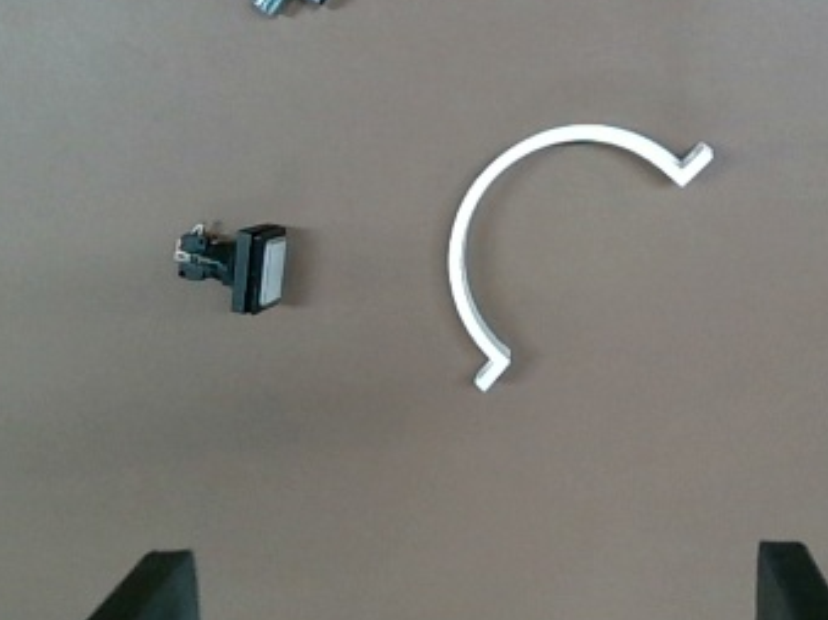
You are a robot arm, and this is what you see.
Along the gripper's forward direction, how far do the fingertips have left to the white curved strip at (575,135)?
406 millimeters
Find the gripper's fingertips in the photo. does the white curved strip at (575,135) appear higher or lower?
higher
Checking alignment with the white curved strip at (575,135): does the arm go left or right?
right
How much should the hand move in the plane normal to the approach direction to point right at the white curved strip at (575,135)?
29 millimeters to the right; 70 millimeters up
